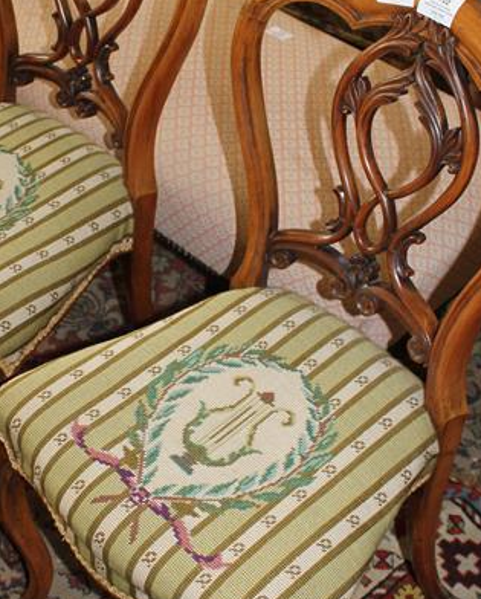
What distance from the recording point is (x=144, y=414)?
1.14 meters

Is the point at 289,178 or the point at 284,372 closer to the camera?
the point at 284,372

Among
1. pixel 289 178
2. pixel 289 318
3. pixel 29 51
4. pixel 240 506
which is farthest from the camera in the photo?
pixel 29 51

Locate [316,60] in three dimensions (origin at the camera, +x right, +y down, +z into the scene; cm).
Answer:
(13, -41, 178)

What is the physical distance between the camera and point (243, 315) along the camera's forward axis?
1.27 metres

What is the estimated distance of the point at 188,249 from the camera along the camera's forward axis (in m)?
1.63

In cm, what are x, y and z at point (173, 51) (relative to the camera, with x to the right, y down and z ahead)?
(-9, -32, 131)

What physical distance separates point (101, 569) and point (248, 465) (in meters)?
0.20

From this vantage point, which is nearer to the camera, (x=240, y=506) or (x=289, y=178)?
(x=240, y=506)

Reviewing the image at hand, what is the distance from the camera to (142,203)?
4.89ft

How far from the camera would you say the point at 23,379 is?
3.95 feet

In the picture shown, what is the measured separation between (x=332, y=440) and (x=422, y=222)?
26cm

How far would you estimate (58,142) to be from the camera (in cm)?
152

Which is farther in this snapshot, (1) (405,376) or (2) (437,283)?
(2) (437,283)

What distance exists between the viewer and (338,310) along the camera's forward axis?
4.70 ft

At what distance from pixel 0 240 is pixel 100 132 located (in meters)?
0.41

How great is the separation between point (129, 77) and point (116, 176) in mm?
347

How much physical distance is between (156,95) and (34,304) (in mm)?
327

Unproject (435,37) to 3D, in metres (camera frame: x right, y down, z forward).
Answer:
(0.19, -0.26, 1.02)

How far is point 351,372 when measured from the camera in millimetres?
1206

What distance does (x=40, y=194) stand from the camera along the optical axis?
143cm

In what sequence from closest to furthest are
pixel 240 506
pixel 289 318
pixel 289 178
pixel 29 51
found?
1. pixel 240 506
2. pixel 289 318
3. pixel 289 178
4. pixel 29 51

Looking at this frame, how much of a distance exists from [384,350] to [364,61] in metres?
0.36
